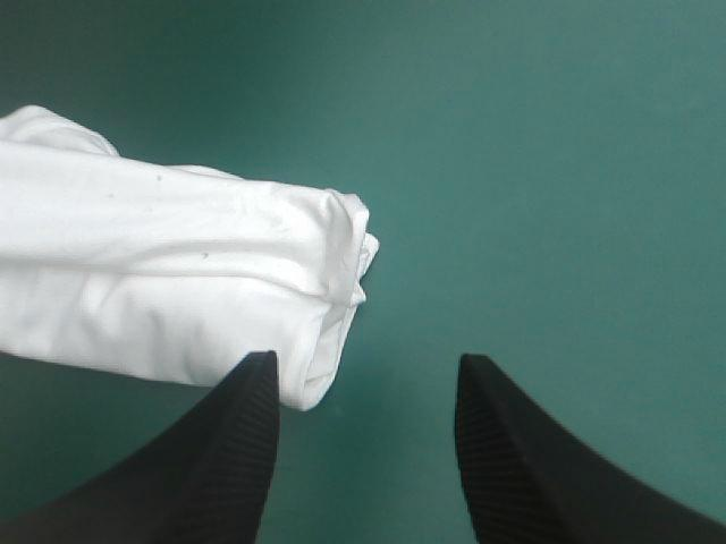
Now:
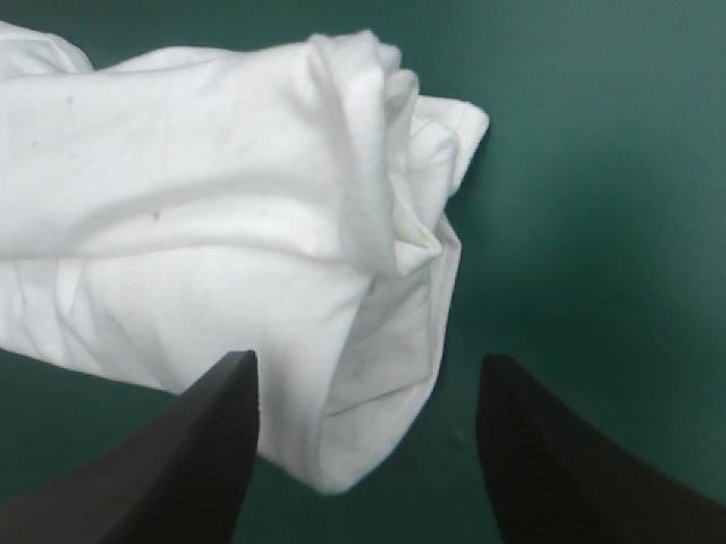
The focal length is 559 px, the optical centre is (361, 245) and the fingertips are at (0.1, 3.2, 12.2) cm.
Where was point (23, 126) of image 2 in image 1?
[102, 184]
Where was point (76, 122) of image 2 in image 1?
[161, 192]
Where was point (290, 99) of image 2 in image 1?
[315, 213]
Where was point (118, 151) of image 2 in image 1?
[200, 214]
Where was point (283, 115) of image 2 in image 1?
[309, 219]
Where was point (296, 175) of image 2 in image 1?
[305, 249]
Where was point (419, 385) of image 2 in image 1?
[326, 376]
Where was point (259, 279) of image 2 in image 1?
[270, 298]
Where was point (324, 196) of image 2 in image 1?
[314, 264]
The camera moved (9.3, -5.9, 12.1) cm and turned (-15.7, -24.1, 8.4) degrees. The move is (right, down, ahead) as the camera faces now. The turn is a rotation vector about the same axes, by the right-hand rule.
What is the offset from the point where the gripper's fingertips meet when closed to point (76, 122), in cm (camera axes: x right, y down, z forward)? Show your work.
In image 1: (161, 192)
Lens distortion: small
Without the rotation = (161, 192) rotated by (15.7, 24.1, -8.4) degrees = (383, 49)
Shift in x = 383 - 76 = 307 px
Pixels from centre = 383 - 361 = 22 px
Depth = (focal length × move right - pixels from centre × move ahead) / shift = (559 × 9.3 - 22 × 12.1) / 307 = (5198.7 - 266.2) / 307 = 4932.5 / 307 = 16.1 cm
Right of the camera = (x - centre x) × depth / focal length = (76 - 361) × 16.1 / 559 = -8.2 cm
Down from the camera = (y - centre y) × depth / focal length = (122 - 245) × 16.1 / 559 = -3.5 cm
From the fingertips = (right, down, depth) - fingertips = (-8.2, -3.5, 16.1) - (0.1, 3.2, 12.2) = (-8.3, -6.7, 3.9) cm
Is that point where the fingertips would close? no
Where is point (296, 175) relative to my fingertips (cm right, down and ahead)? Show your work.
In image 1: (305, 249)
Lens distortion: small
Without the rotation = (305, 249) rotated by (15.7, 24.1, -8.4) degrees = (539, 77)
Shift in x = 539 - 296 = 243 px
Pixels from centre = 539 - 361 = 178 px
Depth = (focal length × move right - pixels from centre × move ahead) / shift = (559 × 9.3 - 178 × 12.1) / 243 = (5198.7 - 2153.8) / 243 = 3044.9 / 243 = 12.5 cm
Right of the camera = (x - centre x) × depth / focal length = (296 - 361) × 12.5 / 559 = -1.5 cm
Down from the camera = (y - centre y) × depth / focal length = (175 - 245) × 12.5 / 559 = -1.6 cm
From the fingertips = (right, down, depth) - fingertips = (-1.5, -1.6, 12.5) - (0.1, 3.2, 12.2) = (-1.6, -4.8, 0.3) cm
Is that point where the fingertips would close? no
